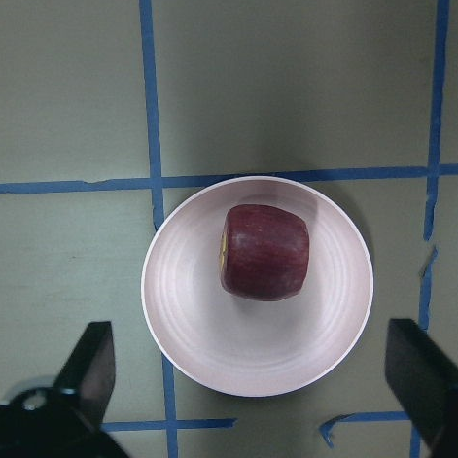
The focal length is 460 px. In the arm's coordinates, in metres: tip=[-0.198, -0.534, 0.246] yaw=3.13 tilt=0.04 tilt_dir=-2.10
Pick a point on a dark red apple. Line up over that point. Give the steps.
Dark red apple: pixel (264, 241)
Spot straight below the gripper: (233, 234)
Error right in the image: about 0.023 m
Error up in the image: about -0.005 m
Image right, in the arm's axes = (cos(yaw), sin(yaw)) = (cos(3.13), sin(3.13)) = (-1.000, 0.012)
Image up, in the arm's axes = (-sin(yaw), cos(yaw)) = (-0.012, -1.000)
Move = error right * image right + error up * image up = 0.023 * (-1.000, 0.012) + (-0.005) * (-0.012, -1.000) = (-0.023, 0.005) m
Target = tip + move = (-0.198, -0.534) + (-0.023, 0.005) = (-0.221, -0.529) m
Length of the move = sqrt((-0.023)^2 + 0.005^2) = 0.024 m
Already lined up (within 0.02 m)? 0.024 >= 0.02, so no
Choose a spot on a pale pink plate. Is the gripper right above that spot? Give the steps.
Pale pink plate: pixel (241, 346)
Spot straight below the gripper: (233, 234)
Error right in the image: about 0.008 m
Error up in the image: about -0.120 m
Image right, in the arm's axes = (cos(yaw), sin(yaw)) = (cos(3.13), sin(3.13)) = (-1.000, 0.012)
Image up, in the arm's axes = (-sin(yaw), cos(yaw)) = (-0.012, -1.000)
Move = error right * image right + error up * image up = 0.008 * (-1.000, 0.012) + (-0.120) * (-0.012, -1.000) = (-0.007, 0.120) m
Target = tip + move = (-0.198, -0.534) + (-0.007, 0.120) = (-0.205, -0.414) m
Length of the move = sqrt((-0.007)^2 + 0.120^2) = 0.120 m
Lined up (within 0.02 m)? 0.120 >= 0.02, so no
